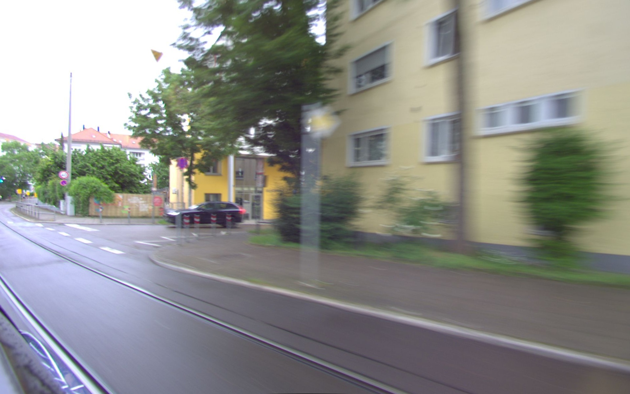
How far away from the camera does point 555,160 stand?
584cm

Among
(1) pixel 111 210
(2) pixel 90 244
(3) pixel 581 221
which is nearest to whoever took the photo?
(3) pixel 581 221

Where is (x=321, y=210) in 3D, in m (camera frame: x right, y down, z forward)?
(0.30, 0.39, 8.72)

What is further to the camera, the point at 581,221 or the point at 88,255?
the point at 88,255

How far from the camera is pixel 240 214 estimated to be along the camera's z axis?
2103cm

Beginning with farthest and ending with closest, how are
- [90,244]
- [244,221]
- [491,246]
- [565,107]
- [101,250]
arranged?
[244,221]
[90,244]
[101,250]
[491,246]
[565,107]

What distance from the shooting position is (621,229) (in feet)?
20.3

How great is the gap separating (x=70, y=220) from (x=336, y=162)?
2027cm

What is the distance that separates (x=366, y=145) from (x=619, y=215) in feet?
26.0

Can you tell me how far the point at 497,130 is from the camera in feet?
27.2

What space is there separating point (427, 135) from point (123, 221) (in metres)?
21.5

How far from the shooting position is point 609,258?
6.29 metres

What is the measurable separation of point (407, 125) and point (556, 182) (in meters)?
5.59

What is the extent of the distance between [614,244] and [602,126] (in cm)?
224

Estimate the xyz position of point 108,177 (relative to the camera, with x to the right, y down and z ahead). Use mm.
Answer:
(-17341, -1521, 28083)

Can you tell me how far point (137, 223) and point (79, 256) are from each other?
1451 cm

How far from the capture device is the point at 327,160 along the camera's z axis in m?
14.7

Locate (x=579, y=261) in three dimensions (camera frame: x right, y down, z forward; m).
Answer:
(4.70, 1.10, 5.71)

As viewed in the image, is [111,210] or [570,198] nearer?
[570,198]

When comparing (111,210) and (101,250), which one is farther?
(111,210)

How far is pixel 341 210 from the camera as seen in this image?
859 cm

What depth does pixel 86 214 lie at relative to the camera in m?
22.9

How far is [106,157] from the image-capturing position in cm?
2879
